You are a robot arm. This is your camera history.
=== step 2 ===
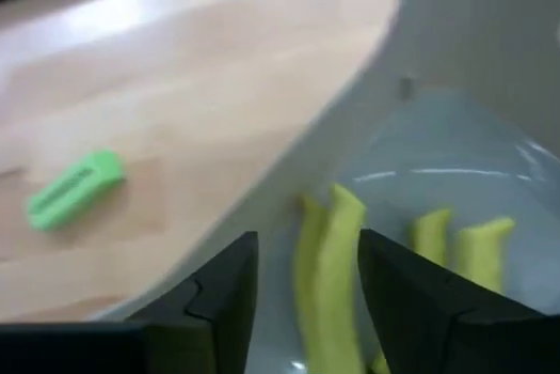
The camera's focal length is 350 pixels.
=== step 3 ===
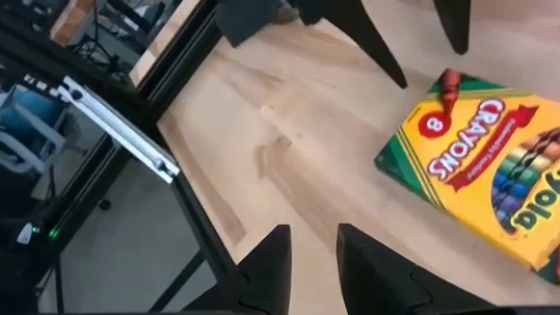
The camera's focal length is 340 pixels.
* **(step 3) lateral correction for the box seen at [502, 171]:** Right
